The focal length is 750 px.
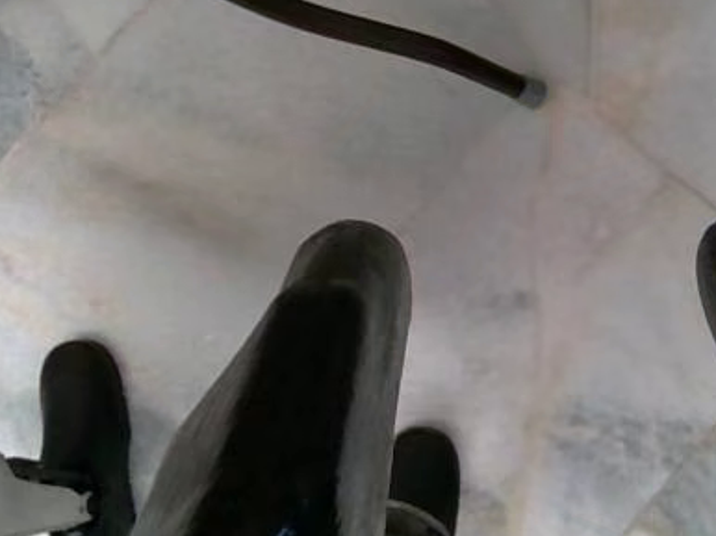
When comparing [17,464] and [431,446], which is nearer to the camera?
[17,464]

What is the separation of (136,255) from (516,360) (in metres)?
0.345

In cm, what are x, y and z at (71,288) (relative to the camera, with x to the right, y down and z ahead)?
(-24.9, 1.7, 69.3)

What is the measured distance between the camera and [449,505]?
0.605m

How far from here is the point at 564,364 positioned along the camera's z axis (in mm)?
627

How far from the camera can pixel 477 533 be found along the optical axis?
0.629 meters

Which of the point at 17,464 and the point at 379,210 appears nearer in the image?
the point at 17,464

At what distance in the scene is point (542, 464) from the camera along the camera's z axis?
0.624 metres

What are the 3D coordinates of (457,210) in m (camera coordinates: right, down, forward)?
(0.087, -0.050, 0.650)

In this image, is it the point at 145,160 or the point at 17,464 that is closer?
the point at 17,464

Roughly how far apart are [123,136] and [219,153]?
0.295ft

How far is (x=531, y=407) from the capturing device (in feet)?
2.063

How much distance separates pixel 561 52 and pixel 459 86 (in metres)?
0.096

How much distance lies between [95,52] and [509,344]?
456 millimetres

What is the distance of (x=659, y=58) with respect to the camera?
2.083ft

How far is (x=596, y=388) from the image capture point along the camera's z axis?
62.2cm

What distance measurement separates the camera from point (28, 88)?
2.344 ft

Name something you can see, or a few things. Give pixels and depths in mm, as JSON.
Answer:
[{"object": "marble floor", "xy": [464, 80], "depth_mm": 656}]
